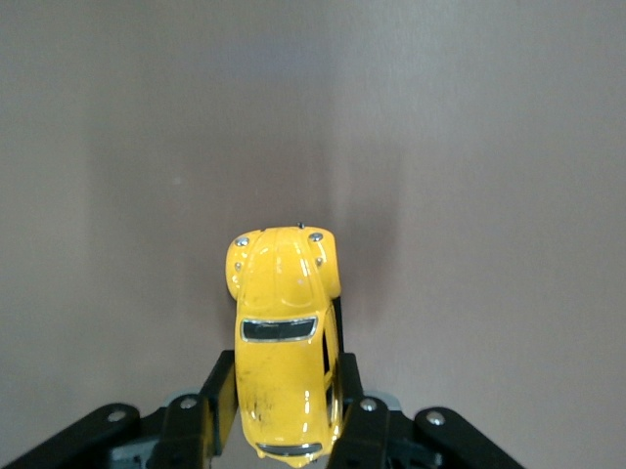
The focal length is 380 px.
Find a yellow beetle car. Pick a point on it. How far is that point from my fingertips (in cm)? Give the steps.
Where the fingertips would meet: at (290, 373), depth ≈ 16.4 cm
Yellow beetle car: at (281, 269), depth ≈ 13.7 cm
Ahead = object depth - fingertip depth = 13.7 - 16.4 = -2.7 cm
Right of the fingertips ≈ -0.2 cm
Down from the fingertips ≈ -4.8 cm
Total distance = sqrt(ahead^2 + right^2 + down^2) = sqrt((-2.7)^2 + (-0.2)^2 + (-4.8)^2) = 5.5 cm
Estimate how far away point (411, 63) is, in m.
0.166
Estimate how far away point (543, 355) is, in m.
0.174
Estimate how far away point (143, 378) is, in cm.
18.0
